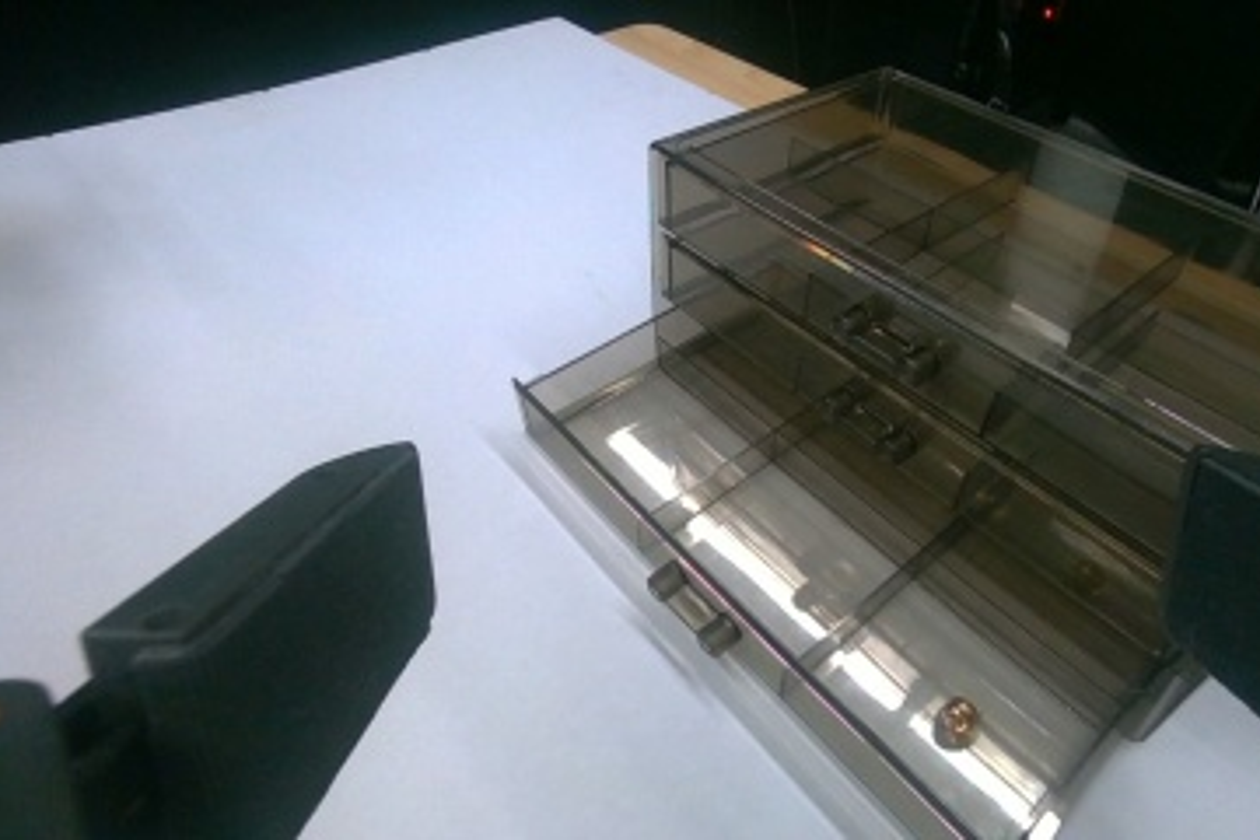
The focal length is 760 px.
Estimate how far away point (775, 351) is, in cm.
27.6
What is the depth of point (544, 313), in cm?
37.1
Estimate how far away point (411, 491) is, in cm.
8.4
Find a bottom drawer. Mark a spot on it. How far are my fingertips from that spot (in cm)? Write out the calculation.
Where the fingertips would meet: at (769, 464), depth ~ 11.2 cm
Bottom drawer: at (852, 561), depth ~ 27.1 cm
Ahead = object depth - fingertip depth = 27.1 - 11.2 = 15.9 cm
Right of the fingertips ~ 4.2 cm
Down from the fingertips ~ 4.4 cm
Straight-line distance = sqrt(ahead**2 + right**2 + down**2) = sqrt(15.9**2 + 4.2**2 + 4.4**2) = 17.0 cm
